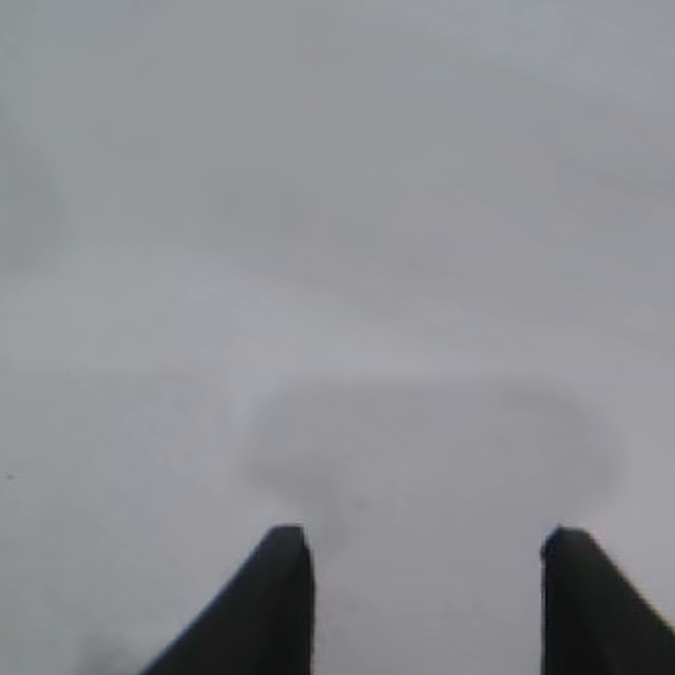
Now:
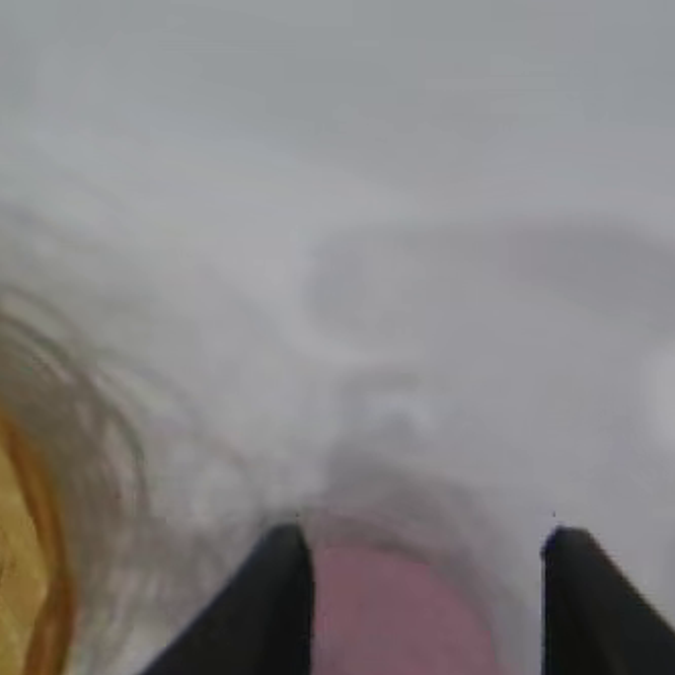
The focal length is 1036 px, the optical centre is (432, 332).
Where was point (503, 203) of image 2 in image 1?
[407, 433]
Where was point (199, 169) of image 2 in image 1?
[118, 398]
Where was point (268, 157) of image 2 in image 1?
[185, 387]
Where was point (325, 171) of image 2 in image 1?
[239, 401]
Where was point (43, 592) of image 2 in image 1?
out of view
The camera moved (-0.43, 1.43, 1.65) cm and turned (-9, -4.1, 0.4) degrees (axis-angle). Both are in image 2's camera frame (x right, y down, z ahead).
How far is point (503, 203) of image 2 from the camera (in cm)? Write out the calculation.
Same point in image 1: (407, 433)
Lens distortion: small
With the camera's turn undone = (407, 433) rotated by (9, 4.1, -0.4) degrees = (481, 270)
Disparity in y = 270 - 203 = 67 px
Pixels from centre = 270 - 332 = -62 px
Depth = (focal length * move down - pixels from centre * move ahead) / disparity = (1036 * 1.43 - (-62) * 1.65) / 67 = (1481.48 - (-102.3)) / 67 = 1583.78 / 67 = 23.6 cm
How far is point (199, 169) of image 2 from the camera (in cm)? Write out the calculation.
Same point in image 1: (118, 398)
Lens distortion: small
With the camera's turn undone = (118, 398) rotated by (9, 4.1, -0.4) degrees = (197, 237)
Disparity in y = 237 - 169 = 68 px
Pixels from centre = 237 - 332 = -95 px
Depth = (focal length * move down - pixels from centre * move ahead) / disparity = (1036 * 1.43 - (-95) * 1.65) / 68 = (1481.48 - (-156.75)) / 68 = 1638.23 / 68 = 24.1 cm
